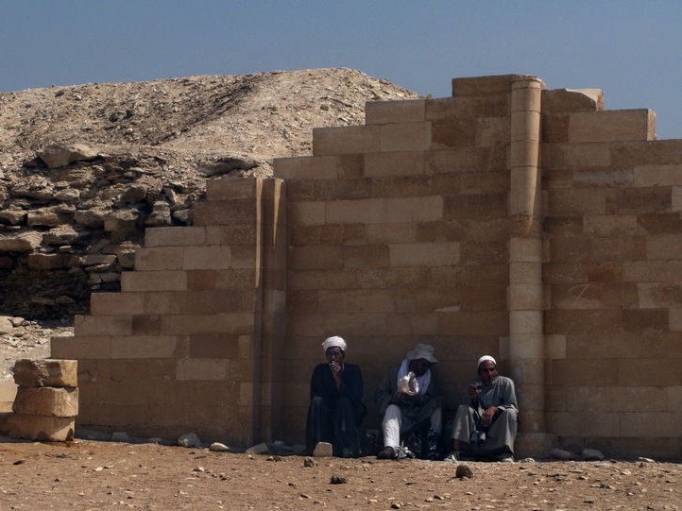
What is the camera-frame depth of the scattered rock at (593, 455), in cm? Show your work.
Opposite edges: (580, 454), (603, 454)
Physical size parallel to the image plane ≈ 25.1 cm
Apparent size = 603 − 580 = 23 px
Focal length ≈ 1210 px
Distance = focal length × physical size ÷ apparent size = 1210 × 25.1 ÷ 23 = 1320.5 cm
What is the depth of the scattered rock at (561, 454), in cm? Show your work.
Opposite edges: (549, 452), (574, 456)
Physical size parallel to the image plane ≈ 27.9 cm
Apparent size = √((574 − 549)² + (456 − 452)²) = 25 px
Distance = focal length × physical size ÷ apparent size = 1210 × 27.9 ÷ 25 = 1350.4 cm
